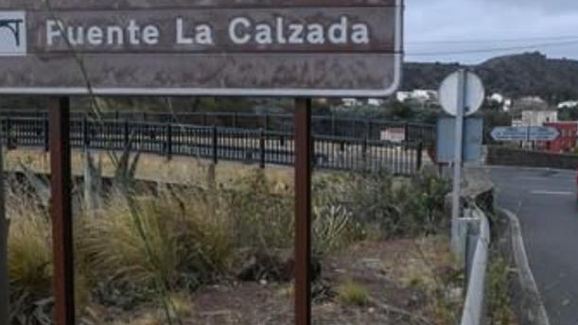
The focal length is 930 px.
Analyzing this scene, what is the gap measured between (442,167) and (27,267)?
452 inches

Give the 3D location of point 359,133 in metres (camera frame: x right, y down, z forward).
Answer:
(1.72, -0.70, 22.80)

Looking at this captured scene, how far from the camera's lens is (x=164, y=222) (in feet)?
25.7

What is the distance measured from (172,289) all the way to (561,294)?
5071 mm

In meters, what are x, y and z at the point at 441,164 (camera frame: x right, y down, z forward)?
(2.74, 0.04, 16.63)

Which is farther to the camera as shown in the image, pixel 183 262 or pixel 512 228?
pixel 512 228

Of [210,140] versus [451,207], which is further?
[210,140]

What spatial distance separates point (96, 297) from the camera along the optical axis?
684cm

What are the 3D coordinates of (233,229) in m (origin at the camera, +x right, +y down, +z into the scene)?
(-0.52, 0.62, 8.60)

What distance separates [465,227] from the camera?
26.8 feet

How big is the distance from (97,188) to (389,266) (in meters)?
3.00

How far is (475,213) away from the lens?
10881 mm

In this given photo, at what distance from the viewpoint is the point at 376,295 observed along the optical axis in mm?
7655

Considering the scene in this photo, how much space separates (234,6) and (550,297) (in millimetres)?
6867

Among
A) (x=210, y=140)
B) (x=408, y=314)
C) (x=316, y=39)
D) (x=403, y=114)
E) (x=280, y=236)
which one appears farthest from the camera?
(x=403, y=114)

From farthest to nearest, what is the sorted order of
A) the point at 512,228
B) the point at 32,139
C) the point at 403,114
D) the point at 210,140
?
the point at 403,114, the point at 32,139, the point at 210,140, the point at 512,228

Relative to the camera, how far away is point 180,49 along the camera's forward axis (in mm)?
4350

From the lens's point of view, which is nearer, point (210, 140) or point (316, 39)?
point (316, 39)

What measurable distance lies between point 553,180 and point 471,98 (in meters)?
24.6

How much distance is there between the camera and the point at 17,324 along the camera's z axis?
6045 millimetres

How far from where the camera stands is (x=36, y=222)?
7441 millimetres

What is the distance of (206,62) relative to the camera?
170 inches

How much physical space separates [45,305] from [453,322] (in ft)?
9.76
